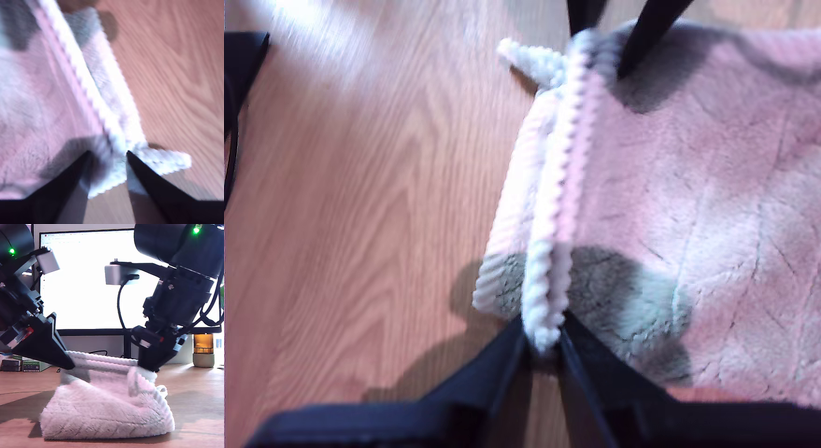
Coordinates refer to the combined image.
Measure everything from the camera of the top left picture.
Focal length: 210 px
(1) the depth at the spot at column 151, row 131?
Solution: 186 millimeters
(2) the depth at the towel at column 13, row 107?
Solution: 154 millimeters
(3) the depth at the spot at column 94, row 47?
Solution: 181 millimeters
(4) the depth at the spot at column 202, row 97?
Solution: 204 millimeters
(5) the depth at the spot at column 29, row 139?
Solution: 153 millimeters
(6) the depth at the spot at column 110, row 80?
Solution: 180 millimeters
